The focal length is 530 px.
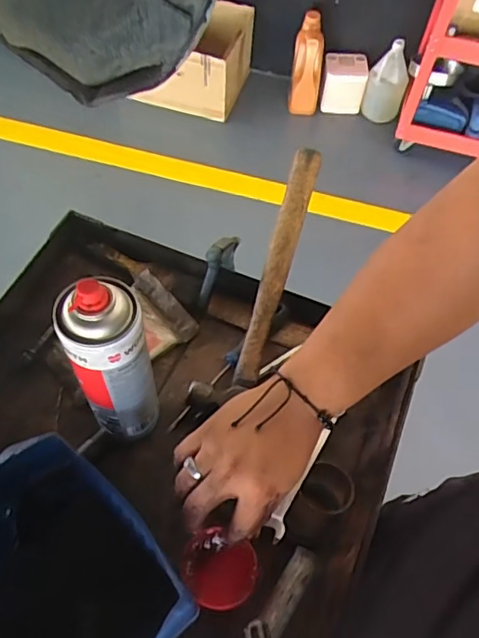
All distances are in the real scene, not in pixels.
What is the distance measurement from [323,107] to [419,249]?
1884 mm

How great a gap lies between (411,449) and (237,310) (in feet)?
0.85

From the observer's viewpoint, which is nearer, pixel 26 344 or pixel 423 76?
pixel 26 344

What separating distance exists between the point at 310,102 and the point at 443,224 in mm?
1892

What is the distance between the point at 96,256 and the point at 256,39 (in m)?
1.88

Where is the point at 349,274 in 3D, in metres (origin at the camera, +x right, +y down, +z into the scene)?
(0.377, -0.149, 1.841)

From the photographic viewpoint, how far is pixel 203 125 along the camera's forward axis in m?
2.13

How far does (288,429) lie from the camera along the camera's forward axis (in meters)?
0.42

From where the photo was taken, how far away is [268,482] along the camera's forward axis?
398 millimetres

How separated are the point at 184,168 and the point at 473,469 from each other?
1568 mm

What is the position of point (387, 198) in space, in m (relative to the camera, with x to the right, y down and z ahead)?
(0.554, -0.445, 2.038)

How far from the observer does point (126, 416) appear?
0.49 meters

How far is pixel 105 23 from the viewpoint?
0.782ft

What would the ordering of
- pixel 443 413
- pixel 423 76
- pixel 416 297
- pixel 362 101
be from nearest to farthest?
pixel 416 297, pixel 443 413, pixel 423 76, pixel 362 101

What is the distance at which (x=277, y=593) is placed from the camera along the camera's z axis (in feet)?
1.43

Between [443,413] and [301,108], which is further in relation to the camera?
[301,108]

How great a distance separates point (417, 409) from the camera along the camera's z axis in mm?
590

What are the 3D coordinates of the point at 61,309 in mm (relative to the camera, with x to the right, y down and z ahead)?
(-133, -6, 397)

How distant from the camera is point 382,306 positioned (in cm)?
40.0

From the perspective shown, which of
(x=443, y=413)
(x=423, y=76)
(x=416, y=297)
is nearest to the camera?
(x=416, y=297)

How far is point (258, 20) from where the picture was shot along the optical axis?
215.3 cm

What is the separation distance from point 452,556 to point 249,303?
0.41 meters

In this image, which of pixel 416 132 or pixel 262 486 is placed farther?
pixel 416 132
